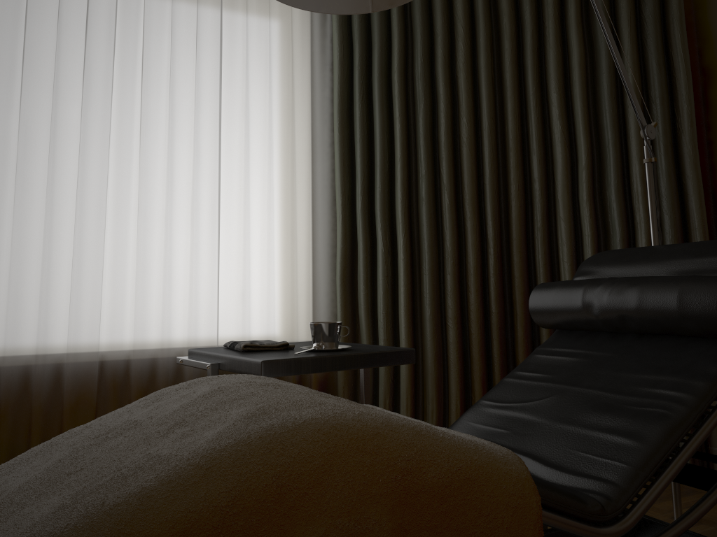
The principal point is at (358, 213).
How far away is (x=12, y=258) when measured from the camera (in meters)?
2.27

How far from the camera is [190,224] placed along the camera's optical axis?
259cm

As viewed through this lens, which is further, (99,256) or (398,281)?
(398,281)

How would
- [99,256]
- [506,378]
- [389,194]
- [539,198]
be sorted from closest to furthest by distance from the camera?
[506,378] → [99,256] → [539,198] → [389,194]

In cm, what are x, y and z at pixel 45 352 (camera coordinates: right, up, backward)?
(-115, -52, -228)

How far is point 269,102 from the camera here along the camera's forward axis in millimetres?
2802

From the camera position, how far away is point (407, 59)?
2845 mm

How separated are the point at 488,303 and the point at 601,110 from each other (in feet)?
3.04

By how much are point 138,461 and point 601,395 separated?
985 millimetres

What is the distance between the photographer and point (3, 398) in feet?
7.22

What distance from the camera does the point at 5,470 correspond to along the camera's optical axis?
105 cm

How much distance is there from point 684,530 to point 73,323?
2.06m

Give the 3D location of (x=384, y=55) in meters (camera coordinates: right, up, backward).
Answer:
(0.12, 0.72, -2.82)

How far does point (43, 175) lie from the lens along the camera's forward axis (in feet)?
7.81

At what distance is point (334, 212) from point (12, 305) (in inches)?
53.6

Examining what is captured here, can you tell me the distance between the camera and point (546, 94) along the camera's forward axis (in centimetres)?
268

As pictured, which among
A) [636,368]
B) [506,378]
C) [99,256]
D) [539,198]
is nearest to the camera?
[636,368]

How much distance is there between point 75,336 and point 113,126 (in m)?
0.85

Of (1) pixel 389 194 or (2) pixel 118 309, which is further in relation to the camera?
(1) pixel 389 194

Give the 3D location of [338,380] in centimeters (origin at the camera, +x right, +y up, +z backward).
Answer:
(-9, -74, -273)

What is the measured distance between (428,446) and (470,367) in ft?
5.70

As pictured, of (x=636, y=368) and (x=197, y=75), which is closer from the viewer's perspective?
(x=636, y=368)

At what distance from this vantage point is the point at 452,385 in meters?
2.53
